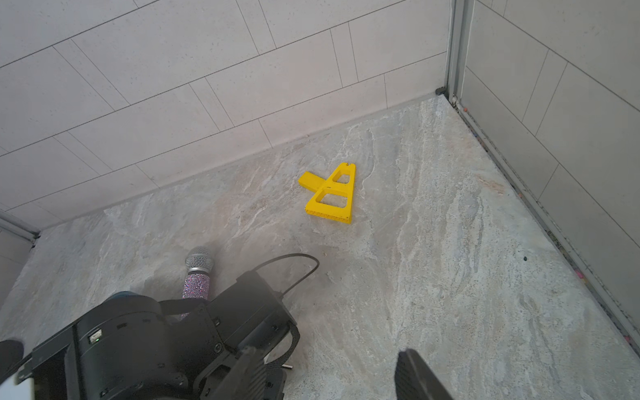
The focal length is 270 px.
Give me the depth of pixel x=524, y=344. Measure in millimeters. 332 millimeters
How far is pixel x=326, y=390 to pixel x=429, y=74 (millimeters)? 613 millimeters
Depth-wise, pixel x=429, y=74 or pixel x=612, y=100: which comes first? pixel x=612, y=100
